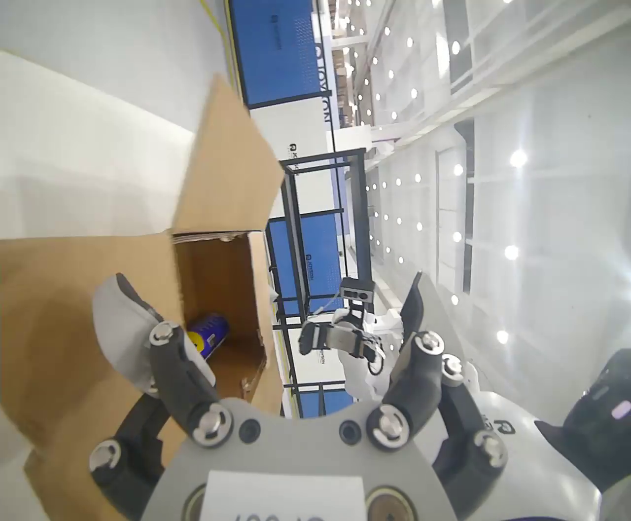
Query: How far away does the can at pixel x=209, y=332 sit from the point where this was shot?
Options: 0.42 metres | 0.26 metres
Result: 0.42 metres
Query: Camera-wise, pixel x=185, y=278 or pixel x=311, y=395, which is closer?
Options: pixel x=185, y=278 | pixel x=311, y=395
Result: pixel x=185, y=278
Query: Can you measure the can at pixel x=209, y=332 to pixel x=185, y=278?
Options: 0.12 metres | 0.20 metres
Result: 0.12 metres
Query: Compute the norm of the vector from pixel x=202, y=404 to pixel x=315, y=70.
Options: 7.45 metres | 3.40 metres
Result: 3.40 metres
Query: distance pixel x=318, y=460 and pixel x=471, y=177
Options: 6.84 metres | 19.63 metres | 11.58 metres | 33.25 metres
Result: 6.84 metres
